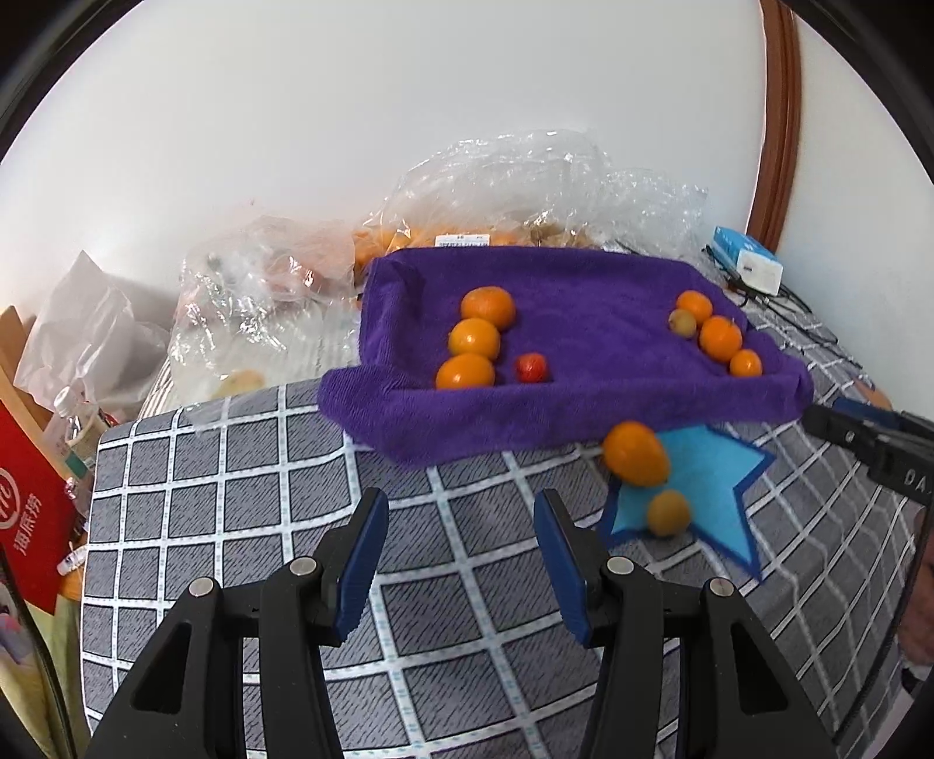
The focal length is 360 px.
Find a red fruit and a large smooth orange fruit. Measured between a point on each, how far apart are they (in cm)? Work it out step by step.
Red fruit: pixel (530, 365), depth: about 21.6 cm
Large smooth orange fruit: pixel (468, 370), depth: about 20.0 cm
Difference across the image: about 3.9 cm
Depth difference = 21.6 - 20.0 = 1.6 cm
Distance = sqrt(difference across the image^2 + depth difference^2) = sqrt(3.9^2 + 1.6^2) = 4.2 cm
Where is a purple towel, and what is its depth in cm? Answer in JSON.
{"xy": [591, 309], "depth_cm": 30.2}
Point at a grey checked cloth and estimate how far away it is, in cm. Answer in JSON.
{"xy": [462, 660], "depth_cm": 12.0}
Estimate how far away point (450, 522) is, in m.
0.169
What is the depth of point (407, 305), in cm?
26.1
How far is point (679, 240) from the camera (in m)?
0.405
